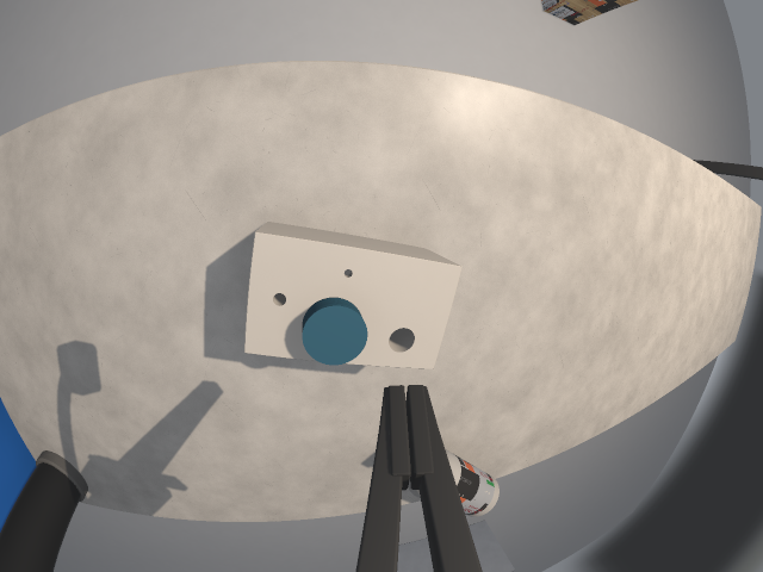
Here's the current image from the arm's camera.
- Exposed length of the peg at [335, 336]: 1.5 cm
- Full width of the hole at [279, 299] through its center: 0.8 cm
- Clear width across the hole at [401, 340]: 1.8 cm
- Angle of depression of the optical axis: 69°
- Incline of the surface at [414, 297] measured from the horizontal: 0°
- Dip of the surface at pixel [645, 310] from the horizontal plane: 0°
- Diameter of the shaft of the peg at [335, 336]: 3.9 cm
